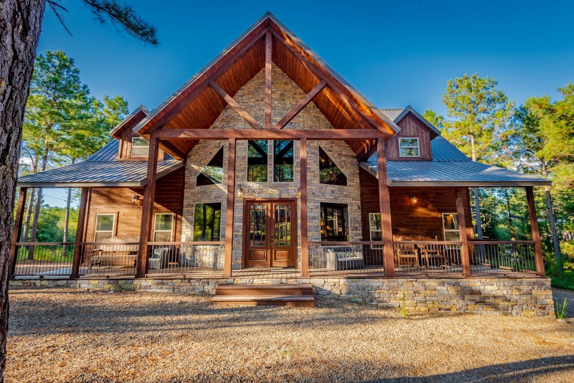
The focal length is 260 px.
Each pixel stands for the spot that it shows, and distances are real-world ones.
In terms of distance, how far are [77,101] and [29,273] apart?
13.6m

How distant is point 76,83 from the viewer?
17344 millimetres

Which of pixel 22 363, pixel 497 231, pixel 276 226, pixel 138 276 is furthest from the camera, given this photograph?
pixel 497 231

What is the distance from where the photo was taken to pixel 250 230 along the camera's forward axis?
345 inches

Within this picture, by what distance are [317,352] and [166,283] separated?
4.39m

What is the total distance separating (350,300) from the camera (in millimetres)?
6441

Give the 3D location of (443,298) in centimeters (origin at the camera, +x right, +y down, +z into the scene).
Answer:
(395, 269, 650)

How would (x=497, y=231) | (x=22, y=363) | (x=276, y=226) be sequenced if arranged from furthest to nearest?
(x=497, y=231), (x=276, y=226), (x=22, y=363)

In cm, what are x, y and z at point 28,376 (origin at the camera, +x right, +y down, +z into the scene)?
(-306, 220, 306)

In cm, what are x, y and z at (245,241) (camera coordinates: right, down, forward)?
(-137, 168, 859)

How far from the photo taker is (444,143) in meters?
12.5

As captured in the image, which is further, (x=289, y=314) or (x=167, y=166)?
(x=167, y=166)

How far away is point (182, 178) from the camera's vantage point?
9.83 metres

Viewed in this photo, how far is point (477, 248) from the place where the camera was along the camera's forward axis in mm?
11859

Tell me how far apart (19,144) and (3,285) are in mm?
1035

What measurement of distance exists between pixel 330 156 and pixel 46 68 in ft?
61.4

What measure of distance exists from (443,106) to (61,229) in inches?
1628

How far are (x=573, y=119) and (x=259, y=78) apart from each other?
15.1 meters

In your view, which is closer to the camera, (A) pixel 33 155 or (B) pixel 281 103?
(B) pixel 281 103

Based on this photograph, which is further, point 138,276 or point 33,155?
point 33,155

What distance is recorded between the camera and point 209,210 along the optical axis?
9.24m

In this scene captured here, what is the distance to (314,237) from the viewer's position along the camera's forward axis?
28.2 ft

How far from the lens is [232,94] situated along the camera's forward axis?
9398 millimetres
